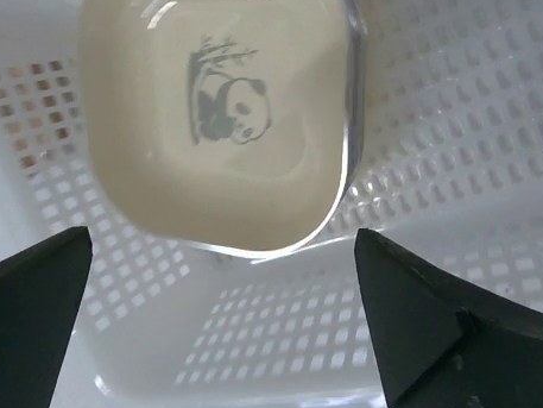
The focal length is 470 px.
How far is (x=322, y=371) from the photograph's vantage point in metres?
0.22

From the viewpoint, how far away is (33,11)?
0.25m

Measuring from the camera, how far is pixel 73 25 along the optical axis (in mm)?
270

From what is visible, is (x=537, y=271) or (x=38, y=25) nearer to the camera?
(x=537, y=271)

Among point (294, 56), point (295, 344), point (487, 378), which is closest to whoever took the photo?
point (487, 378)

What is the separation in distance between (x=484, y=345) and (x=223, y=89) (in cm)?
19.6

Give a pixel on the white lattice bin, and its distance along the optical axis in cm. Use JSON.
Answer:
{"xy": [466, 136], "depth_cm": 25.2}

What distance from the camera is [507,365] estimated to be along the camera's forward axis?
0.226 feet

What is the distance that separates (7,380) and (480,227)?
0.787 feet

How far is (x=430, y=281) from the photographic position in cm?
10.1

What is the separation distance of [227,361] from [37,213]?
0.440 feet

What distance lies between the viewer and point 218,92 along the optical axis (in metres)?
0.24

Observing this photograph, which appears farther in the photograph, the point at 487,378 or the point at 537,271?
the point at 537,271

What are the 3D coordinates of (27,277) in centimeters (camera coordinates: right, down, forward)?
(-5.6, 1.7, 10.3)

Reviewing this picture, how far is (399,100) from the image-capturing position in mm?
258

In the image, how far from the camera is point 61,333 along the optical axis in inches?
4.88

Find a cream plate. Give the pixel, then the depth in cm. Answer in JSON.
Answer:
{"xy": [218, 89], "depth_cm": 24.4}

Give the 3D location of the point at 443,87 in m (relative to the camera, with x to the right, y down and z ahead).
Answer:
(0.090, -0.062, 0.248)

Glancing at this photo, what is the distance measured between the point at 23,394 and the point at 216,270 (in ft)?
0.77
